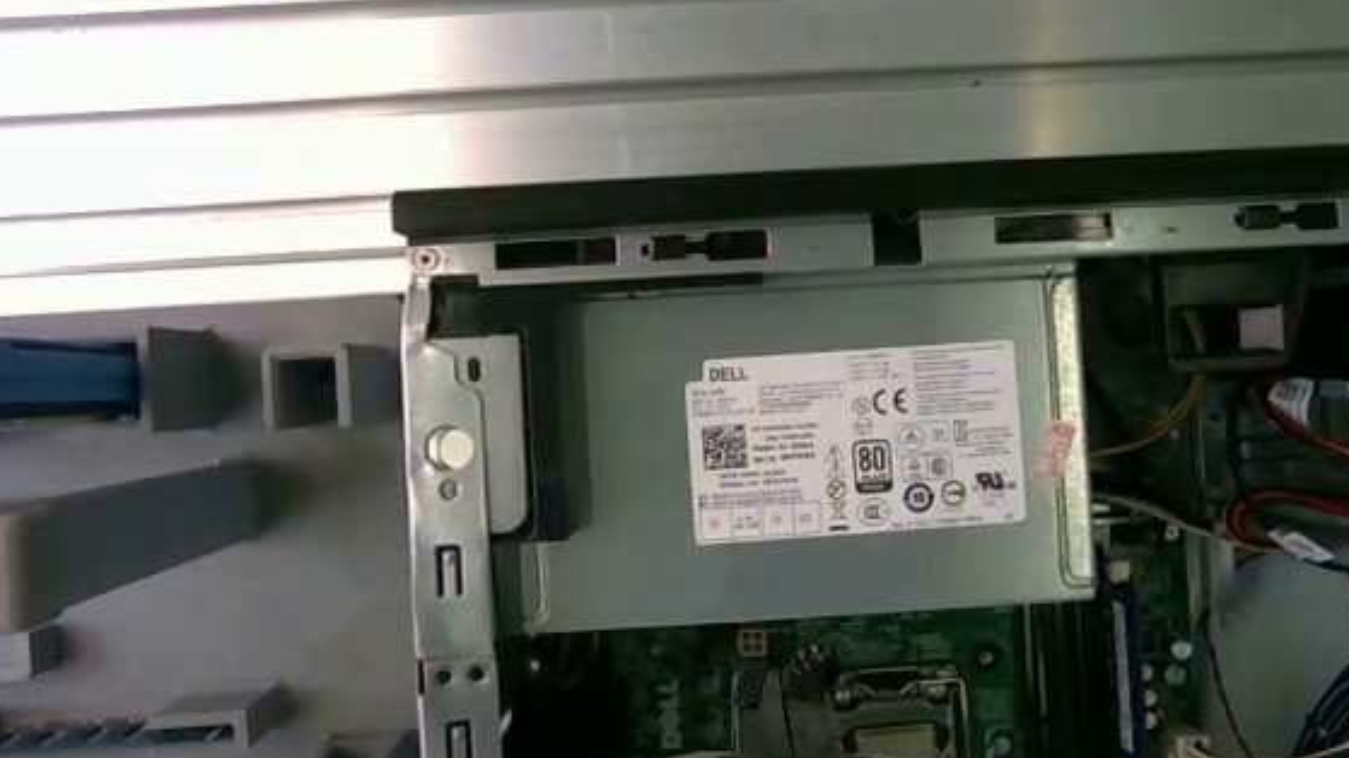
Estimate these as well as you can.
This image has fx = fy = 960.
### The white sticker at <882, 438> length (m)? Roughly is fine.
0.08 m, roughly.

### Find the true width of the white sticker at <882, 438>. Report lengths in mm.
Roughly 41 mm.

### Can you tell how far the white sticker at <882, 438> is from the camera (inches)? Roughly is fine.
About 9 in.

